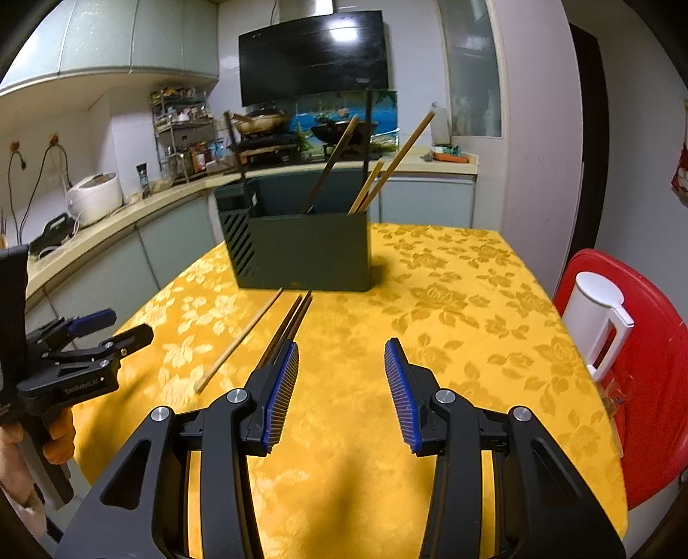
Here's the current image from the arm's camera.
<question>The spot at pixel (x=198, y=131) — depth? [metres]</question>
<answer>1.307m</answer>
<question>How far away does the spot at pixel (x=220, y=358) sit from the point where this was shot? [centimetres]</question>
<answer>27.0cm</answer>
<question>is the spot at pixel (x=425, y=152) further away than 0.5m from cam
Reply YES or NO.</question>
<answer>YES</answer>
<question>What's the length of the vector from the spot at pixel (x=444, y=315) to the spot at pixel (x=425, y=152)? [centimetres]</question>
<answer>129.1cm</answer>
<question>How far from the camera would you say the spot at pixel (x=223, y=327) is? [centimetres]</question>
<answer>32.3cm</answer>
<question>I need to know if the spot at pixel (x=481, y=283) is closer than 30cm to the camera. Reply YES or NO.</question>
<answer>NO</answer>
